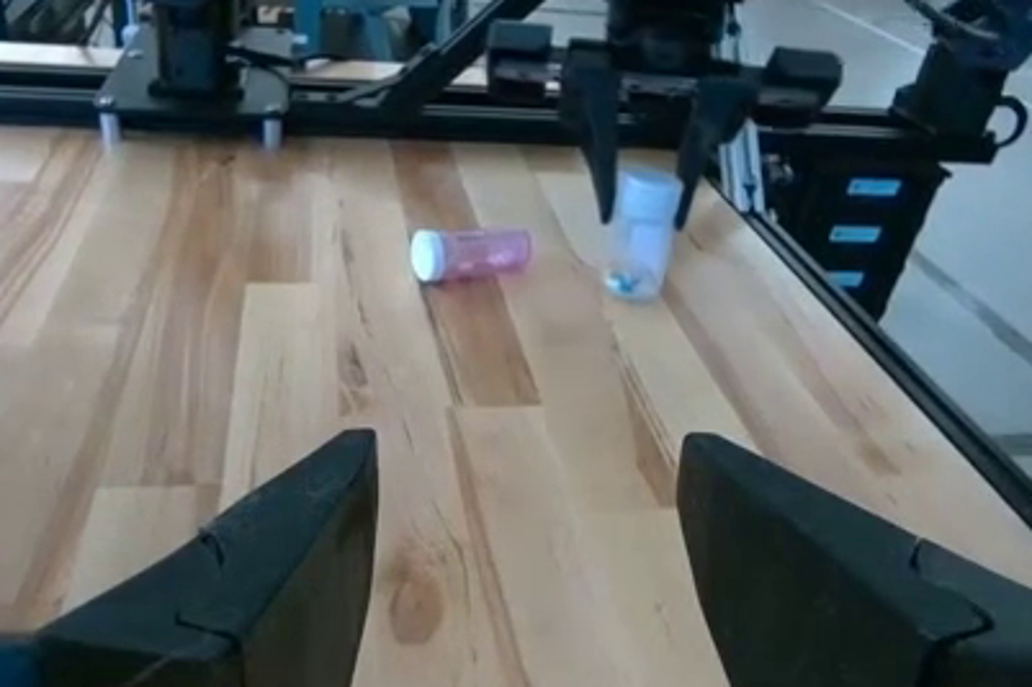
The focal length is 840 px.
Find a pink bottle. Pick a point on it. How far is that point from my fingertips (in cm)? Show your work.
Where the fingertips would meet: at (546, 474), depth ≈ 11.0 cm
Pink bottle: at (472, 256), depth ≈ 44.3 cm
Forward = object depth - fingertip depth = 44.3 - 11.0 = 33.3 cm
Right of the fingertips ≈ -0.8 cm
Down from the fingertips ≈ -5.7 cm
Distance = sqrt(forward^2 + right^2 + down^2) = sqrt(33.3^2 + (-0.8)^2 + (-5.7)^2) = 33.8 cm
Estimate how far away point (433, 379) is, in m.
0.37
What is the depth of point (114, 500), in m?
0.29
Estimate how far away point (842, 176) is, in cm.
66.8
